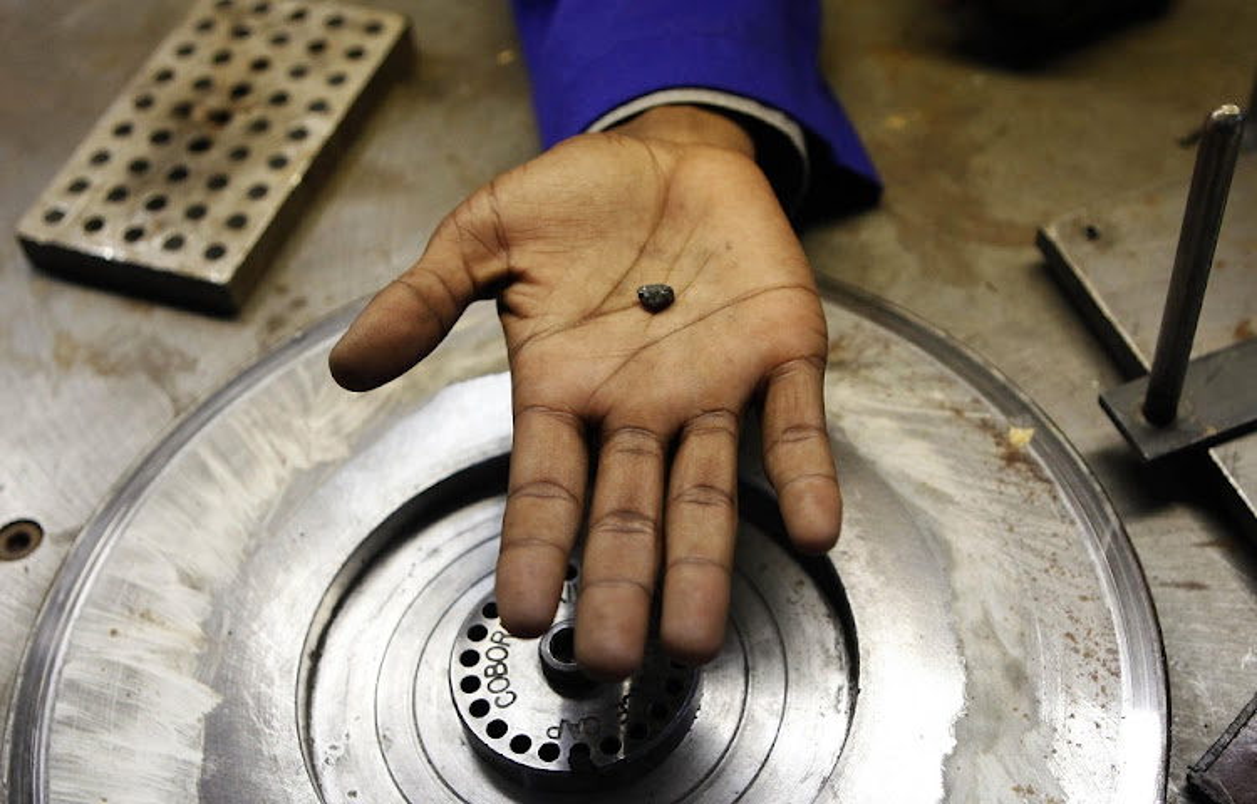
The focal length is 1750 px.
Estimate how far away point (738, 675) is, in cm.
57.8
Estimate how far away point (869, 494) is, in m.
0.60
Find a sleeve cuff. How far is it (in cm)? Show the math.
Location: (753, 119)
Endpoints: (639, 96), (808, 163)
Size in pixels = sqrt((808 - 639)**2 + (163 - 96)**2) = 182 px
Real size ~ 7.2 cm
Distance = focal length * real size / size in pixels = 1750 * 7.2 / 182 = 69.2 cm
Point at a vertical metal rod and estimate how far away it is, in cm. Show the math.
Location: (1194, 262)
Endpoints: (1157, 422), (1227, 104)
Size in pixels = sqrt((1227 - 1157)**2 + (422 - 104)**2) = 326 px
Real size ~ 10.2 cm
Distance = focal length * real size / size in pixels = 1750 * 10.2 / 326 = 54.8 cm
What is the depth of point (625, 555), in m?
0.54
